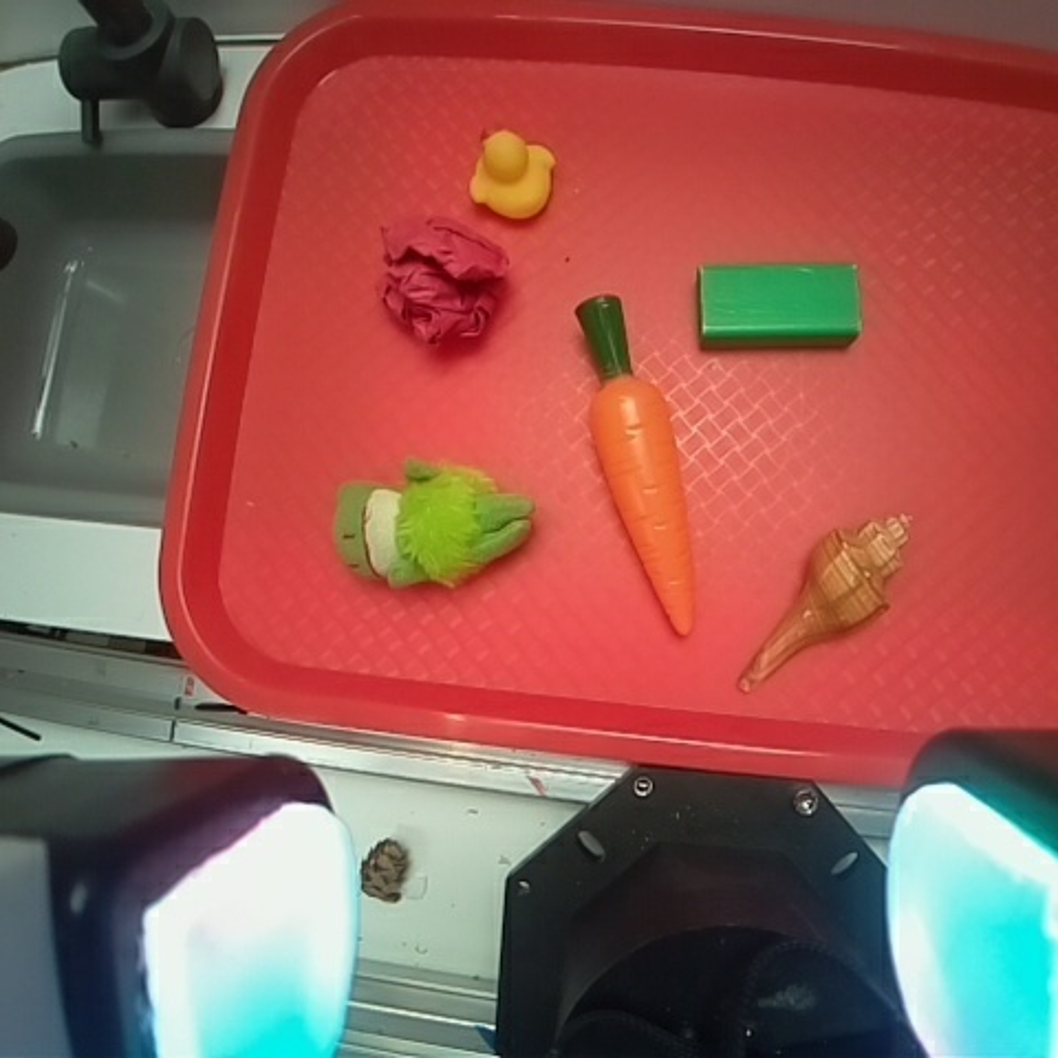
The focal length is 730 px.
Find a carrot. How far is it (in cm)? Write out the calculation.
Position in the image: (646, 472)
Edges: (599, 299), (683, 636)
Size in pixels = √((683 - 599)² + (636 - 299)²) = 347 px
Actual size ≈ 13.4 cm
Depth = focal length · actual size / size in pixels = 730 · 13.4 / 347 = 28.2 cm
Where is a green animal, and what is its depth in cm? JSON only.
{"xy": [426, 527], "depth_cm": 26.3}
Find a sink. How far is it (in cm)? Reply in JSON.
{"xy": [65, 331], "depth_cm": 33.0}
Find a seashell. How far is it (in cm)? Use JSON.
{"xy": [834, 598], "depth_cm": 27.2}
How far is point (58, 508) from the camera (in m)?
0.307
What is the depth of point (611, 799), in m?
0.269
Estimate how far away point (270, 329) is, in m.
0.304
